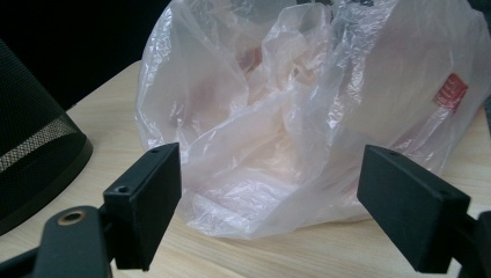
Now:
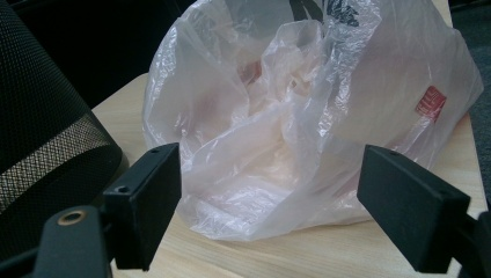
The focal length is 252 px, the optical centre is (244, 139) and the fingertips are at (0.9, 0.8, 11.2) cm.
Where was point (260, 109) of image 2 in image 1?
[259, 98]
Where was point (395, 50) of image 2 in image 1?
[414, 32]
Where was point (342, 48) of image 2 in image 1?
[355, 30]
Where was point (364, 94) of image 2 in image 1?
[379, 81]
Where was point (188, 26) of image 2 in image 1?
[184, 7]
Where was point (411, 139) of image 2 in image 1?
[427, 132]
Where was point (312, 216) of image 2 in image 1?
[317, 212]
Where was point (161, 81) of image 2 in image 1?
[155, 67]
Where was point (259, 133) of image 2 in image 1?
[260, 123]
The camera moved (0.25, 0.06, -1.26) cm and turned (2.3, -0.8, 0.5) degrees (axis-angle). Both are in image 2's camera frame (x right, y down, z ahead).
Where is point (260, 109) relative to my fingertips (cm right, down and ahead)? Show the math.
Match in image 1: (259, 98)
Lens distortion: small
Corrected for the turn = (259, 98) rotated by (-2.3, 0.8, -0.5) degrees = (262, 108)
Shift in x = 262 - 260 = 2 px, too small to triangulate
Depth by eye ≈ 30.8 cm
Right of the camera = (x - centre x) × depth / focal length = (260 - 244) × 30.8 / 252 = 2.0 cm
Down from the camera = (y - centre y) × depth / focal length = (109 - 139) × 30.8 / 252 = -3.7 cm
From the fingertips = (right, down, depth) - fingertips = (2.0, -3.7, 30.8) - (0.9, 0.8, 11.2) = (1.1, -4.5, 19.6) cm
Would the fingertips close on that exact spot? no
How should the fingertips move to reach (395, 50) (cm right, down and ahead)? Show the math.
Match in image 1: (414, 32)
Lens distortion: small
Corrected for the turn = (414, 32) rotated by (-2.3, 0.8, -0.5) degrees = (415, 41)
Shift in x = 415 - 395 = 20 px
Pixels from centre = 415 - 244 = 171 px
Depth = (focal length × move right - pixels from centre × move ahead) / shift = (252 × 0.25 - 171 × (-1.26)) / 20 = (63 - (-215.46)) / 20 = 278.46 / 20 = 13.9 cm
Right of the camera = (x - centre x) × depth / focal length = (395 - 244) × 13.9 / 252 = 8.3 cm
Down from the camera = (y - centre y) × depth / focal length = (50 - 139) × 13.9 / 252 = -4.9 cm
From the fingertips = (right, down, depth) - fingertips = (8.3, -4.9, 13.9) - (0.9, 0.8, 11.2) = (7.4, -5.7, 2.7) cm
Would the fingertips close on that exact spot? no
